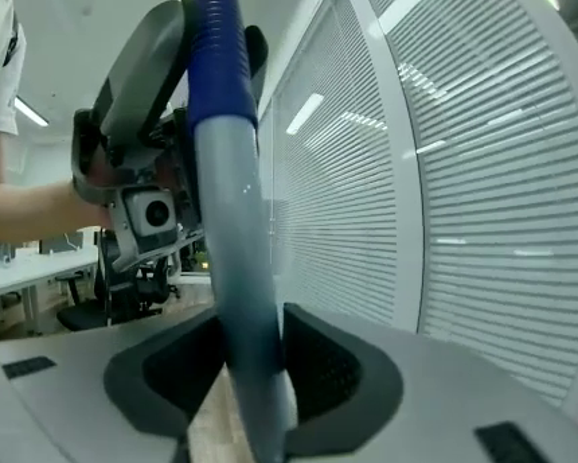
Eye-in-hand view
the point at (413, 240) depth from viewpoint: 20.9 in
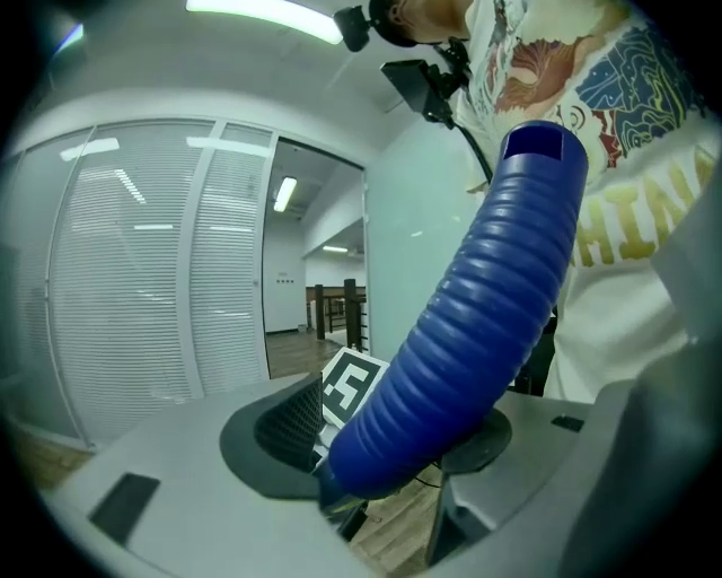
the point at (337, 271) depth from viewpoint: 213.8 in
